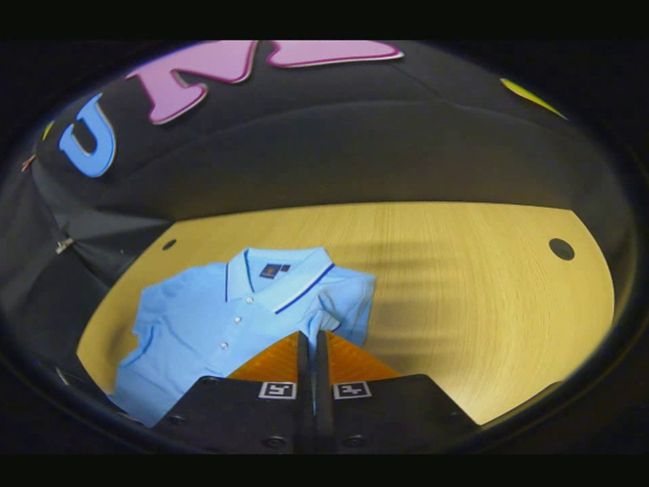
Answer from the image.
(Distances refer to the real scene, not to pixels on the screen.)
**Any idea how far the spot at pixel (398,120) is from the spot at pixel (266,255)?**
30.3 centimetres

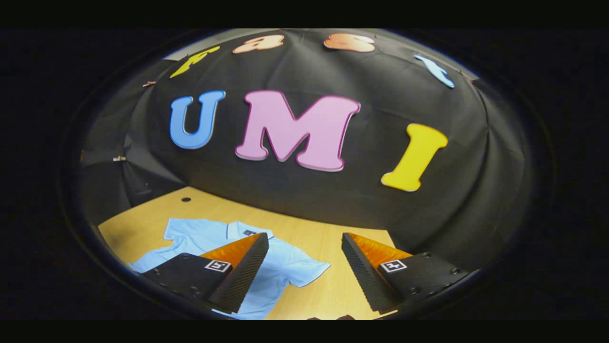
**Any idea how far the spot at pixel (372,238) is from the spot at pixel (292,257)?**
40.5 centimetres

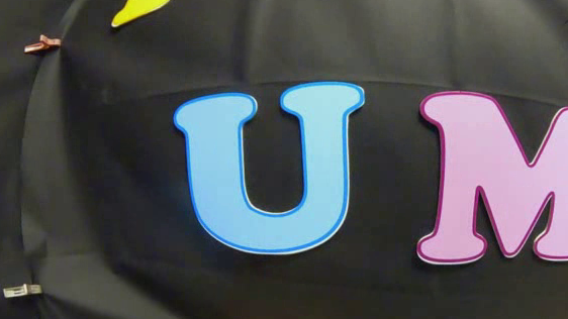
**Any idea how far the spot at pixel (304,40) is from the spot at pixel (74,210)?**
67.6 centimetres

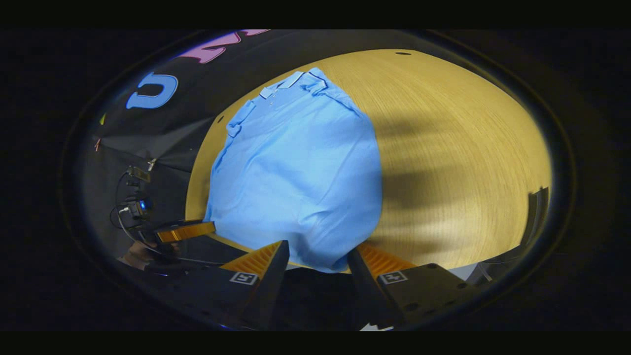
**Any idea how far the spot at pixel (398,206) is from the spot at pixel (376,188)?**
3.6 centimetres

